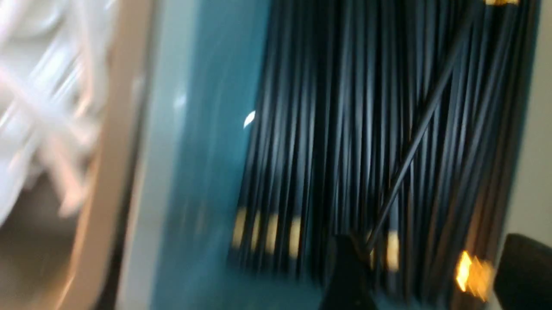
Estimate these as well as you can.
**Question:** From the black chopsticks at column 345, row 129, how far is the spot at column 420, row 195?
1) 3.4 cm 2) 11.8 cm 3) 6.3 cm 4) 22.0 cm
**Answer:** 3

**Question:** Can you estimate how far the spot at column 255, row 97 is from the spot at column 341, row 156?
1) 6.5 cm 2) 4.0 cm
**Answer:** 1

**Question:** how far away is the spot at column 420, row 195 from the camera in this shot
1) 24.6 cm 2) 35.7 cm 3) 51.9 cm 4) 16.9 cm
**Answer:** 1

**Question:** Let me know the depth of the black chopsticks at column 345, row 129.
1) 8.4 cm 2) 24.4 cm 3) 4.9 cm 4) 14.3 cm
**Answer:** 2

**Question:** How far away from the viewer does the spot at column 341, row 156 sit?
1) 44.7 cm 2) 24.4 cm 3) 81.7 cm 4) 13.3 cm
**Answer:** 2

